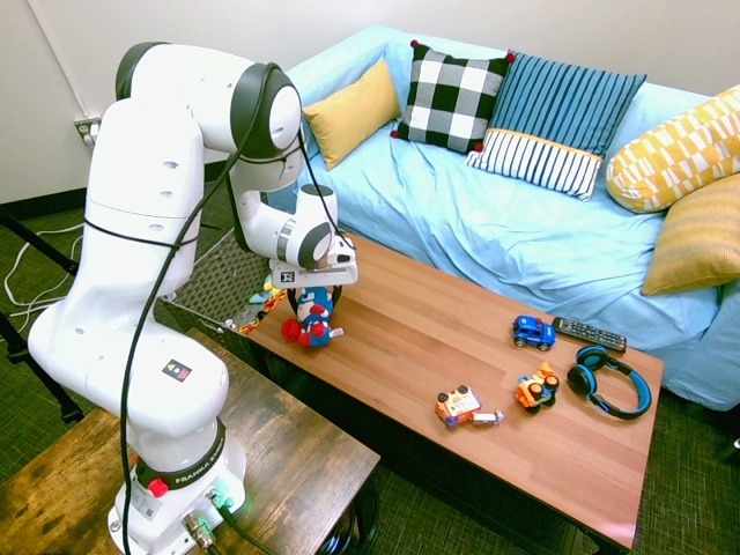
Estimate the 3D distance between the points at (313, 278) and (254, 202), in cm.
26.8
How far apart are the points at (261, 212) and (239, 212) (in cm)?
6.1
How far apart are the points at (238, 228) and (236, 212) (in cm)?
4.9
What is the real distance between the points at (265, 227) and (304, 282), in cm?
22.2
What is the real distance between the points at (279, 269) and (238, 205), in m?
0.238
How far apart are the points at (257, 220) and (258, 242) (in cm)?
4.2
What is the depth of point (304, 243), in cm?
86.6
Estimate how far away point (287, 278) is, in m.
1.050
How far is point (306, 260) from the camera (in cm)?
88.5
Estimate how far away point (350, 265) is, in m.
1.058
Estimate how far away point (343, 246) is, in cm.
103.1
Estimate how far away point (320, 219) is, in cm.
90.7
